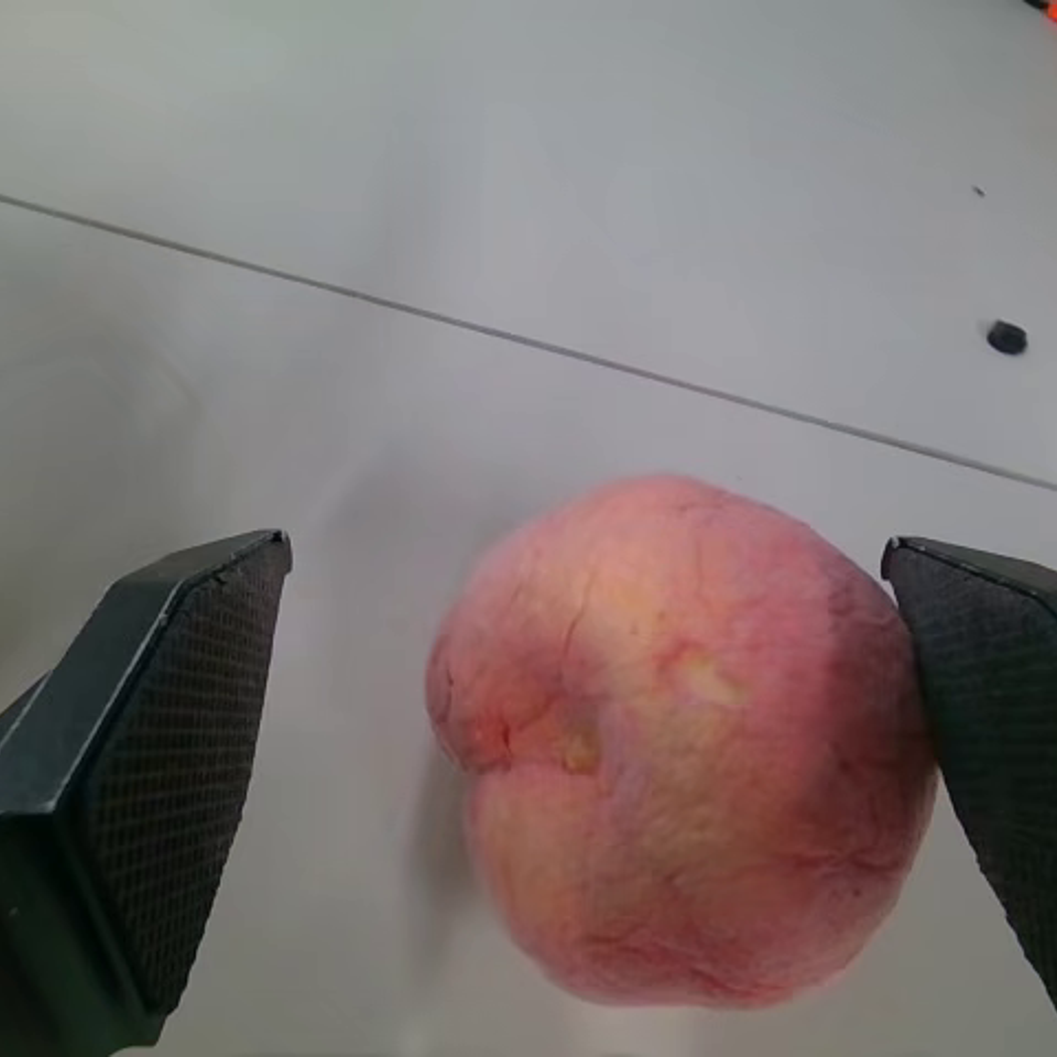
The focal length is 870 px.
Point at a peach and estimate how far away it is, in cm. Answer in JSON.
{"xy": [674, 705], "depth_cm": 8.3}
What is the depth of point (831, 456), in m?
0.196
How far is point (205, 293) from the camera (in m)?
0.193
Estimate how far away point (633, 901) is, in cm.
8.3
